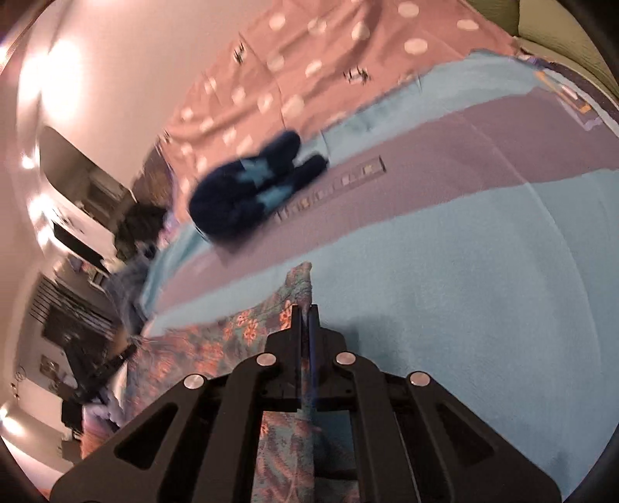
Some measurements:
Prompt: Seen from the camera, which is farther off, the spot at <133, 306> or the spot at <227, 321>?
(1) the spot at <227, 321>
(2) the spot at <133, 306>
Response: 2

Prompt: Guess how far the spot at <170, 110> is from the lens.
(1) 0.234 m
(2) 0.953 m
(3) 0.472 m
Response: 2

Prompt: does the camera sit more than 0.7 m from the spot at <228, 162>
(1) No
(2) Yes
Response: 1

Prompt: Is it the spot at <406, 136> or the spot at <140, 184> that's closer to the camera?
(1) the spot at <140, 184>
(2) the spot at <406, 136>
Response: 2

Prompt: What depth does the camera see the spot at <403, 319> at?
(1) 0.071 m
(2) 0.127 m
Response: 2

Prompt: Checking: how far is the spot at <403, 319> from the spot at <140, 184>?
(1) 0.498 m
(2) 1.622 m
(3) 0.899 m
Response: 2

